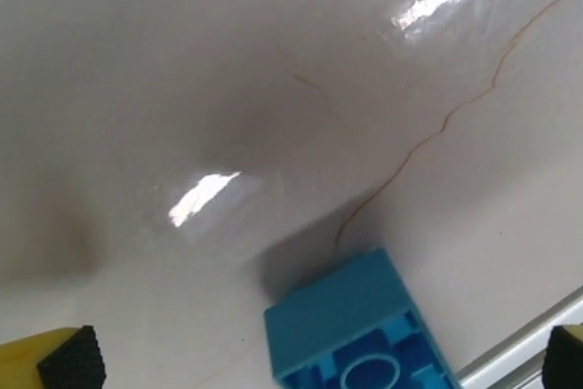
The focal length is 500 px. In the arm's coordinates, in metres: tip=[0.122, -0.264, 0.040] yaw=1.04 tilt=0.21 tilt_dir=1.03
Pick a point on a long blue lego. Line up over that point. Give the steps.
Long blue lego: at (357, 357)
Going straight down, the gripper lands at: (311, 324)
Error right in the image ≈ 0.009 m
Error up in the image ≈ -0.007 m
Image right, in the arm's axes = (cos(yaw), sin(yaw)) = (cos(1.04), sin(1.04)) = (0.506, 0.862)
Image up, in the arm's axes = (-sin(yaw), cos(yaw)) = (-0.862, 0.506)
Move = error right · image right + error up · image up = 0.009 · (0.506, 0.862) + (-0.007) · (-0.862, 0.506) = (0.011, 0.004) m
New position = tip + move = (0.122, -0.264) + (0.011, 0.004) = (0.133, -0.260) m
Length of the move = √(0.011² + 0.004²) = 0.012 m
Already lined up (within 0.02 m)? 0.012 < 0.02, so yes
